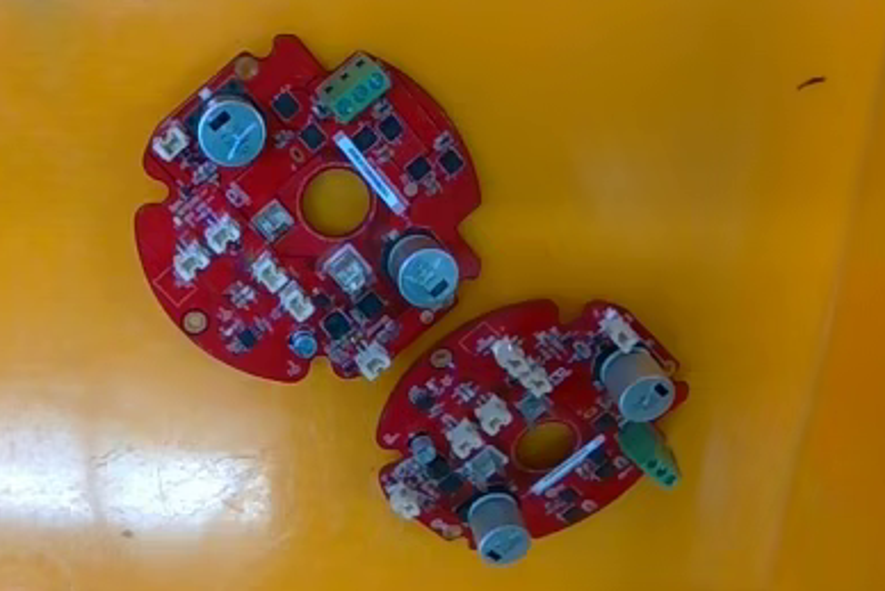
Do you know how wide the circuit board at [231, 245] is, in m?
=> 0.091 m
